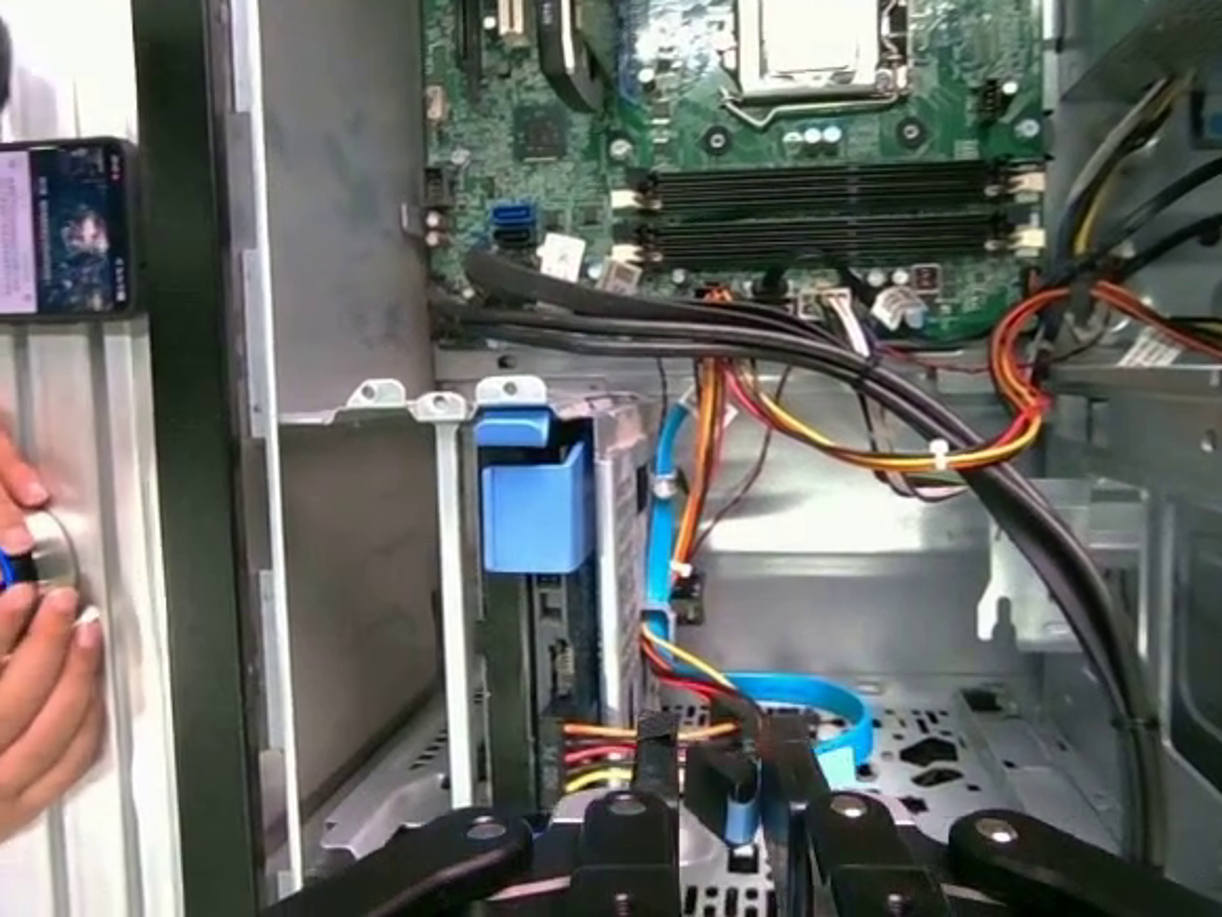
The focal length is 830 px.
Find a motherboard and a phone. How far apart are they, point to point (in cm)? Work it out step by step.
Motherboard: at (777, 106), depth ~ 32.9 cm
Phone: at (66, 192), depth ~ 37.0 cm
Gap in the image plane ~ 31.5 cm
Depth gap = 37.0 - 32.9 = 4.1 cm
Total distance = sqrt(gap in the image plane**2 + depth gap**2) = sqrt(31.5**2 + 4.1**2) = 31.8 cm
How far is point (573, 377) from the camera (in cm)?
35.6
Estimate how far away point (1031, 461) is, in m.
0.33
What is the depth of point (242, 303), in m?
0.20
